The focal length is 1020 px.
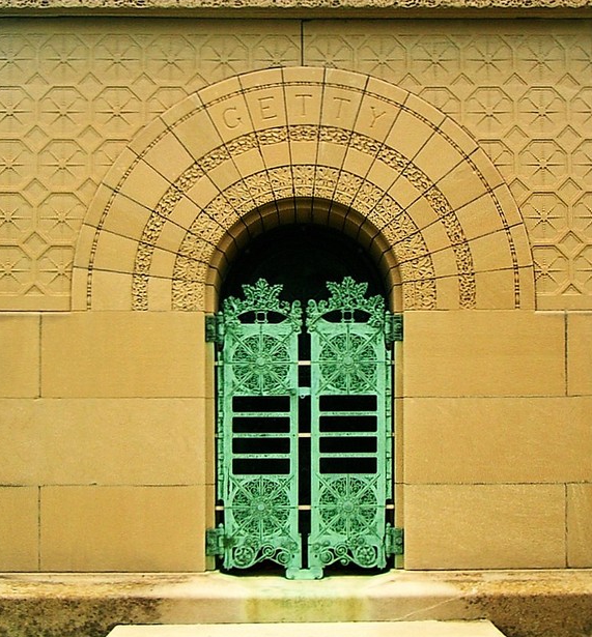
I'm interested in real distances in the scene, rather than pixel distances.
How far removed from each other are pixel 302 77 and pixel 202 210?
1.34m

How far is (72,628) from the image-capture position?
7.46 m

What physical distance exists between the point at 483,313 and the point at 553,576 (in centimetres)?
209

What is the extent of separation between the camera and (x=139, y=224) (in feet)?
26.5

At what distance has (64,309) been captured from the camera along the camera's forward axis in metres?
8.02

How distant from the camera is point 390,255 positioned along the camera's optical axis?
8.15 meters

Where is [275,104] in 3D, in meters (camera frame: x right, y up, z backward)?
(-0.17, 1.72, -8.13)

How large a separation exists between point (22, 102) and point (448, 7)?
3.50m

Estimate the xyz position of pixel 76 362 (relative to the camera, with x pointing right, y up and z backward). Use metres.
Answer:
(-1.72, -0.34, -7.97)

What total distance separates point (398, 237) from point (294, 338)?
3.79 feet

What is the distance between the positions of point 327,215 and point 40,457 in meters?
2.99

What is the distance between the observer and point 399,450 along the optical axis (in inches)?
318

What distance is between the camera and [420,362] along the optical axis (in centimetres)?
799

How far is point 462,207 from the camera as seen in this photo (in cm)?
809

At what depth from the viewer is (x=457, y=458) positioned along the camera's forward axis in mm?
7939

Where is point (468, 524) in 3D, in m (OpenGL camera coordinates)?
(1.34, -1.61, -7.92)

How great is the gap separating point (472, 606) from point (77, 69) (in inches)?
204

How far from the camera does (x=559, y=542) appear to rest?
792cm
